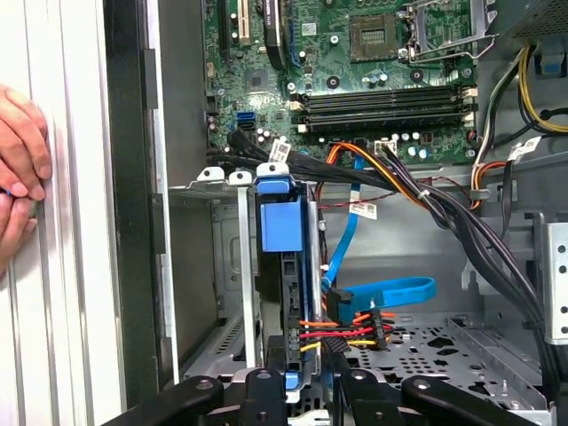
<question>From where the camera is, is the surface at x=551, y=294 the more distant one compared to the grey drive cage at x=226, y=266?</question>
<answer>No.</answer>
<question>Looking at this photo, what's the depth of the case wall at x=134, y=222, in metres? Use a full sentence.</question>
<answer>In camera coordinates, the case wall at x=134, y=222 has a depth of 0.181 metres.</answer>
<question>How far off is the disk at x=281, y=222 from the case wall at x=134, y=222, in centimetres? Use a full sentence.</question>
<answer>A string stretched from the case wall at x=134, y=222 to the disk at x=281, y=222 would measure 7.7 centimetres.</answer>
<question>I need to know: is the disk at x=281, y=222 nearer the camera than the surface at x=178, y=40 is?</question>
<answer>Yes.</answer>
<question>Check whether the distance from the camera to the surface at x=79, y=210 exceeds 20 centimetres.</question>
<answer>Yes.</answer>
